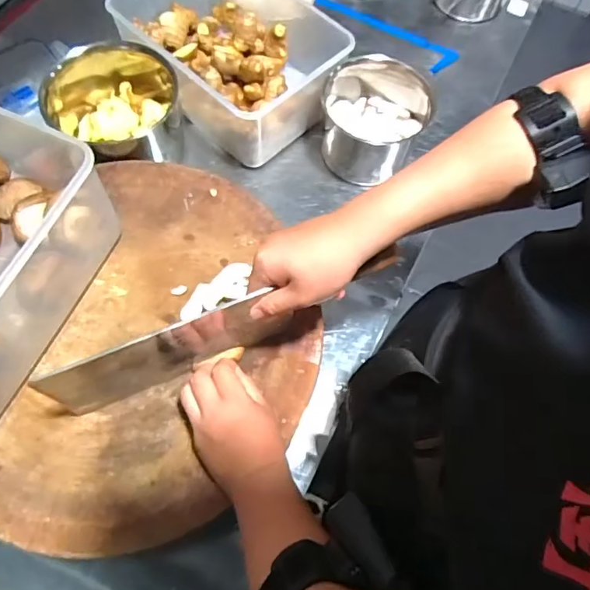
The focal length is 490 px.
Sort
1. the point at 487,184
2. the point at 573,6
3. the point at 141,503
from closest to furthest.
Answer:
the point at 487,184 → the point at 141,503 → the point at 573,6

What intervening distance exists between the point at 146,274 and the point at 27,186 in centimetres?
17.6

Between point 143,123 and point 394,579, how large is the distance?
62.8cm

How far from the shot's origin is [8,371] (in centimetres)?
51.3

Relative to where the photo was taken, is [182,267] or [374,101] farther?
[374,101]

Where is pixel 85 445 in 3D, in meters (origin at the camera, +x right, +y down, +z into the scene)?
(-0.212, 0.152, 0.498)

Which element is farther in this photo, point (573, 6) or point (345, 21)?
point (573, 6)

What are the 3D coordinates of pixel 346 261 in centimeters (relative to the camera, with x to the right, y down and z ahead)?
(4.3, -2.9, 40.9)

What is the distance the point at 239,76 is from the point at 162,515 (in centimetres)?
59.8

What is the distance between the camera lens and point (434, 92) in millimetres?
801

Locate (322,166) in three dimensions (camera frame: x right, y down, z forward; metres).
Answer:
(0.042, -0.192, 0.721)

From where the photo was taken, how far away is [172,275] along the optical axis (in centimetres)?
56.9

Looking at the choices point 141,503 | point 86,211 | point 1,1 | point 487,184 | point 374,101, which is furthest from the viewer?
point 1,1

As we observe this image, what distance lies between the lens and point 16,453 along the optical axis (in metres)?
0.49

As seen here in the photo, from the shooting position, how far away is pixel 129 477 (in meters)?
0.48

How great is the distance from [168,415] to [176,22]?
0.57 metres

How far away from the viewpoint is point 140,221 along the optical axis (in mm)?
594

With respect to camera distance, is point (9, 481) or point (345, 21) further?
point (345, 21)

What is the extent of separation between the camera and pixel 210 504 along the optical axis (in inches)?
18.72

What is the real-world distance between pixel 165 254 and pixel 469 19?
0.70m

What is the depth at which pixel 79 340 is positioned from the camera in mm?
536

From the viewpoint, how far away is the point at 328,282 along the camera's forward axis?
41.3cm

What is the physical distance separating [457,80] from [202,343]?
644 mm
